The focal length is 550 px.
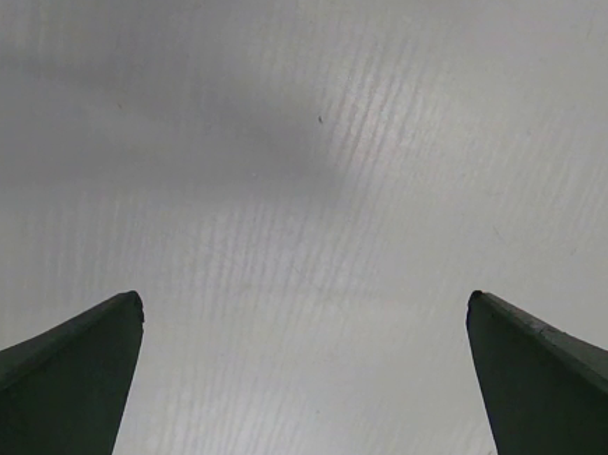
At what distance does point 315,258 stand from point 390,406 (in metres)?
0.08

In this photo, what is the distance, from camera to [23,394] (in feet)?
0.29

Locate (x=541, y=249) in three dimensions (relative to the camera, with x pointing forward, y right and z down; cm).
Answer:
(22.6, 9.8, 0.9)

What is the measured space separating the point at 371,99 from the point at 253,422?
0.469 ft

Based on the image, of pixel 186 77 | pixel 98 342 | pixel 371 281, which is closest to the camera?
pixel 98 342

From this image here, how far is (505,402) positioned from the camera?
0.12 meters

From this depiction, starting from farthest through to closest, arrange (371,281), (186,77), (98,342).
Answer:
(371,281), (186,77), (98,342)

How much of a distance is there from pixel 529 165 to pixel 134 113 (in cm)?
14.7

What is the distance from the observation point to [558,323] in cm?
24.1

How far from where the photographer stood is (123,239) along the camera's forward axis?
0.653 ft

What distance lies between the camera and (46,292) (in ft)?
0.66

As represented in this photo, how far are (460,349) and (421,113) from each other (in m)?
0.10

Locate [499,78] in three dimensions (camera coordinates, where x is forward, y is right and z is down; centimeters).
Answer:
(19.9, 7.1, -5.4)

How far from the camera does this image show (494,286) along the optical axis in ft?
0.75

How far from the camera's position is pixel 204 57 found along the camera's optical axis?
0.18 metres

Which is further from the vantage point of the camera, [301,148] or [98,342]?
[301,148]

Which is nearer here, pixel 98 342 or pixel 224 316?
pixel 98 342

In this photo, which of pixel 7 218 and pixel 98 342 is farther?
pixel 7 218

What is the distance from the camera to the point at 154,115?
0.18 m

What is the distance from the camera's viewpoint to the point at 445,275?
22.4 centimetres

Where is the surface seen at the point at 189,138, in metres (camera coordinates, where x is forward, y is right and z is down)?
(0.190, -0.040, -0.031)

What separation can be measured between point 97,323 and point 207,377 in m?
0.11

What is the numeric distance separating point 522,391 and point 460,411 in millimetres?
150
